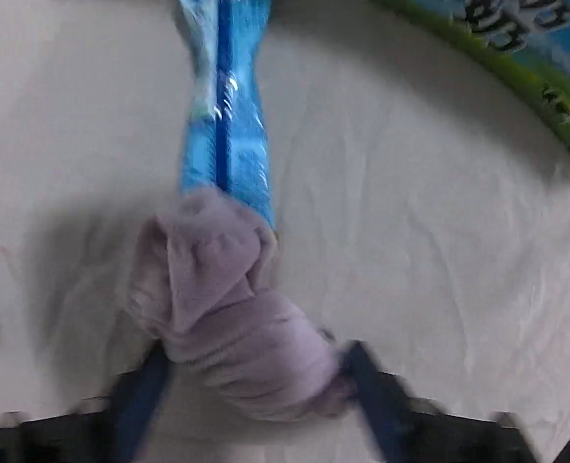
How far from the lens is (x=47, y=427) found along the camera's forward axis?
0.047 m

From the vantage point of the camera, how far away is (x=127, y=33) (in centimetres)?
9.9

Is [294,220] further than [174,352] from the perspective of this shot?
Yes

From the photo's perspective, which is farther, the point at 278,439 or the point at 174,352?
the point at 278,439

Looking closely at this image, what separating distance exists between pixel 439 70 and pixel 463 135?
3.1 centimetres

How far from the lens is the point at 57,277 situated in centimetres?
10.4

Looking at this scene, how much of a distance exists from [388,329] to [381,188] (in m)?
0.056

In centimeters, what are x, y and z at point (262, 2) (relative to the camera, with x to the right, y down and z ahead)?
(-0.7, -9.9, 10.3)

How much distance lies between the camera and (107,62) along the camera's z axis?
0.327 ft

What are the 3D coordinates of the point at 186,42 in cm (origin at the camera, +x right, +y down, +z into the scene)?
(-3.7, -7.8, 10.2)

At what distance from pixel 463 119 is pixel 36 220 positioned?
0.192 meters

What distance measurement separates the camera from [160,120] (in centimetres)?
10.3

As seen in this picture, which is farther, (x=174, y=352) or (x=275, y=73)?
(x=275, y=73)

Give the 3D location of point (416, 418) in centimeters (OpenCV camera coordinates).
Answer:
(3.5, 4.6, 6.2)

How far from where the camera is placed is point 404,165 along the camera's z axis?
110 millimetres

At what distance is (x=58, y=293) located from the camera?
10.4 centimetres

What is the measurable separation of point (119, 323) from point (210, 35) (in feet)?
0.405

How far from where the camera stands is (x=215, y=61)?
4.04 inches

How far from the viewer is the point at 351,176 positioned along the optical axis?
10.9cm

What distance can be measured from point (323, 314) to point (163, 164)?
8.2 cm
